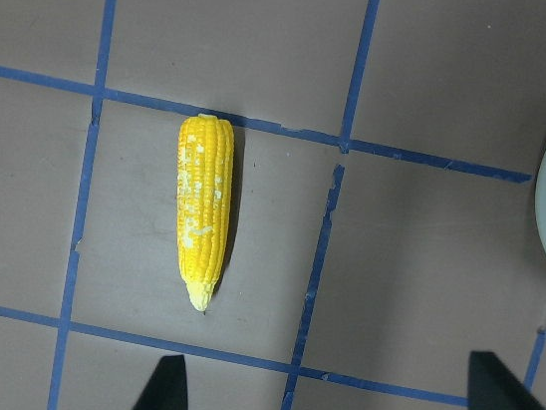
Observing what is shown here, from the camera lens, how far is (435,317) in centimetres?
46.4

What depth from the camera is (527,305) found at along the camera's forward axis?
45.8 cm

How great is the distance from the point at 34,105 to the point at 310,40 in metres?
0.27

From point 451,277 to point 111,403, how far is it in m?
0.38

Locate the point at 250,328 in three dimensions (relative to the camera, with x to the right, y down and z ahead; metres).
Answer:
(-0.023, 0.126, 0.474)

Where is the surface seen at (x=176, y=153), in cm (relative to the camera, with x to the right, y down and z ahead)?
(-9.3, -5.0, 45.0)

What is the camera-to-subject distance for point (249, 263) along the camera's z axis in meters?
0.46

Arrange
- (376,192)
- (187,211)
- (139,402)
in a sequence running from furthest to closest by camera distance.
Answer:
(376,192) → (187,211) → (139,402)

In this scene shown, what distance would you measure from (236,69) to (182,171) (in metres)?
0.11

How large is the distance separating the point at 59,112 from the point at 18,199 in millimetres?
96

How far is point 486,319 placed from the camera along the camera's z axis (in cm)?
46.2

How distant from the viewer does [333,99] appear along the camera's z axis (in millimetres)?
434

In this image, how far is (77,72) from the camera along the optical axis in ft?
1.45

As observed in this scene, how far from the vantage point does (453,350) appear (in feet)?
1.54

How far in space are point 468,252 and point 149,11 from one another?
382mm

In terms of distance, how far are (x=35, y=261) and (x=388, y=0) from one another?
0.42 meters

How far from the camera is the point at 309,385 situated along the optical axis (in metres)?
0.48

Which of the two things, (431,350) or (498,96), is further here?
(431,350)

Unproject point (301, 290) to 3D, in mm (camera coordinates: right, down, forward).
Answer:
(29, 86, 466)

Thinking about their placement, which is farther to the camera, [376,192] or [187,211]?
[376,192]

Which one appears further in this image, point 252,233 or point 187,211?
point 252,233

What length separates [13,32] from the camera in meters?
0.44

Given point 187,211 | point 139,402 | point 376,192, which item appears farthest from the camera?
point 376,192
